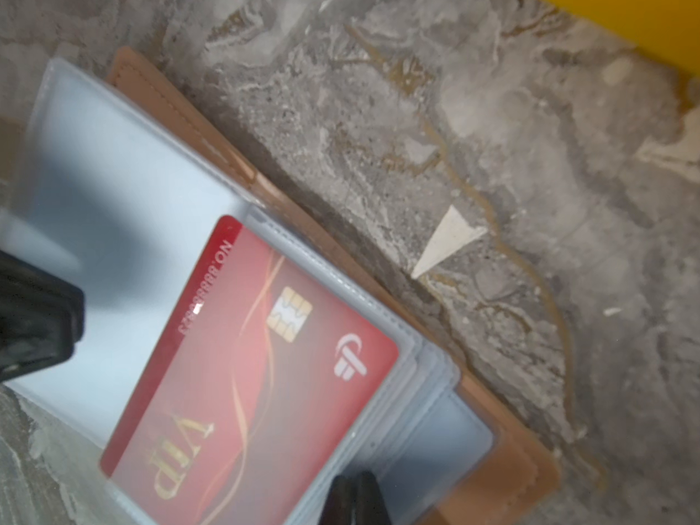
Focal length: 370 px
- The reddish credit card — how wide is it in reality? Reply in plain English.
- Around 2.1 inches across.
